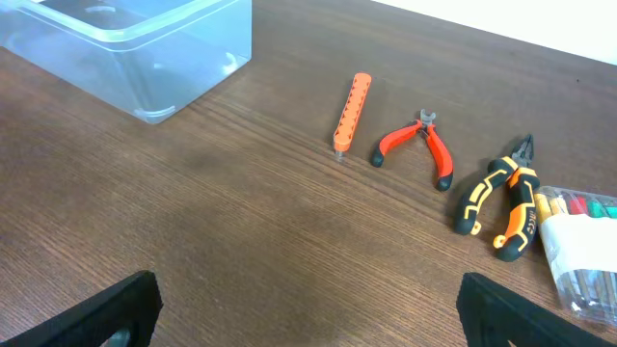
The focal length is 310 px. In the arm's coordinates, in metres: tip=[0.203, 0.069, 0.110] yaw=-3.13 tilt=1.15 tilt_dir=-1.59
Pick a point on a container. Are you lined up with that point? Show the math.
Container: at (145, 52)
Spot straight below the gripper: below the image
Gap right in the image ~ -0.134 m
Gap up in the image ~ 0.210 m
Image right, in the arm's axes = (cos(yaw), sin(yaw)) = (cos(-3.13), sin(-3.13)) = (-1.000, -0.012)
Image up, in the arm's axes = (-sin(yaw), cos(yaw)) = (0.012, -1.000)
Move = gap right * image right + gap up * image up = -0.134 * (-1.000, -0.012) + 0.210 * (0.012, -1.000) = (0.137, -0.208) m
Goal = tip + move = (0.203, 0.069) + (0.137, -0.208) = (0.340, -0.139) m
Distance to move = sqrt(0.137**2 + (-0.208)**2) = 0.249 m
Lined up (within 0.02 m)? 0.249 >= 0.02, so no
